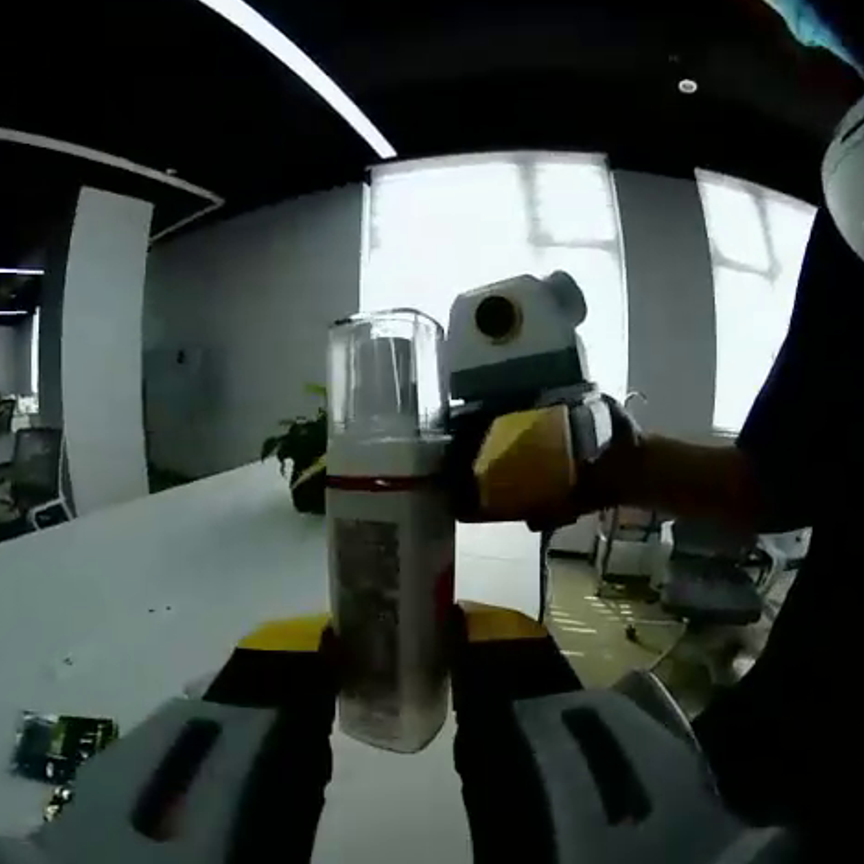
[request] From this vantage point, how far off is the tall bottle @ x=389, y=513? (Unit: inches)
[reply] about 3.4 inches
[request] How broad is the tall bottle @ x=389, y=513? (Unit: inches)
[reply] about 1.2 inches
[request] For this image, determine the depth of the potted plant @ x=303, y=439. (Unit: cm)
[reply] about 107.7 centimetres
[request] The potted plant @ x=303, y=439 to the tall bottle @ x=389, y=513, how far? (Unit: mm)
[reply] about 1013 millimetres
